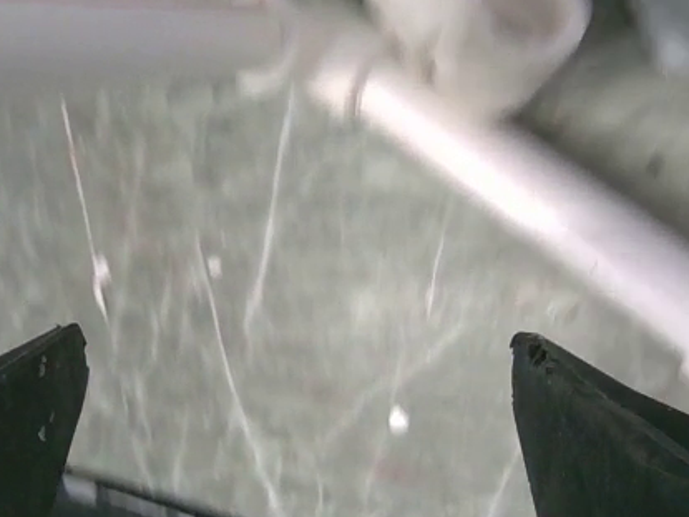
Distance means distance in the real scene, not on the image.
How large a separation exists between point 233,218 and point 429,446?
0.126 metres

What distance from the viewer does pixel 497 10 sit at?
207mm

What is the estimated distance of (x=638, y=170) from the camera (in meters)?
0.222

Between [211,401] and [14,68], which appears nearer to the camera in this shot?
[14,68]

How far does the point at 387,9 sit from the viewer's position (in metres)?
0.219

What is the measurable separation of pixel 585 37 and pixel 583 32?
0.021 meters

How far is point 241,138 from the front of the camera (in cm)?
29.9

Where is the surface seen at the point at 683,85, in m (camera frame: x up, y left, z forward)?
(0.050, -0.097, 0.209)

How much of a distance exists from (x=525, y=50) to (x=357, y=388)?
0.521ft

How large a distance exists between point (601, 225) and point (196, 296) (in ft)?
0.646

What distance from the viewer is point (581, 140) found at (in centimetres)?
22.8

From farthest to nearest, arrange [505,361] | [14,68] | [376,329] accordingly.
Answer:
[376,329]
[505,361]
[14,68]

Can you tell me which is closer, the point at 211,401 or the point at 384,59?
the point at 384,59

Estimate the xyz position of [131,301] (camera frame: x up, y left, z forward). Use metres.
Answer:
(-0.022, 0.109, 0.365)

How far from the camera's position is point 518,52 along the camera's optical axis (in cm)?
20.0

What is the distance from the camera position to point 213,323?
33.8cm

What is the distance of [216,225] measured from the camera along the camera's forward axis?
0.320 metres

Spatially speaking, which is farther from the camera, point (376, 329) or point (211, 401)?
point (211, 401)

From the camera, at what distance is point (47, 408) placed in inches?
4.99

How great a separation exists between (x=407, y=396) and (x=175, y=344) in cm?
12.8

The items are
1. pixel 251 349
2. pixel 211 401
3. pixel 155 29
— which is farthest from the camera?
pixel 211 401

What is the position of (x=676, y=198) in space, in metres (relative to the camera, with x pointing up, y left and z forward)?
(0.018, -0.100, 0.219)

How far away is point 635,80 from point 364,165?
0.099m
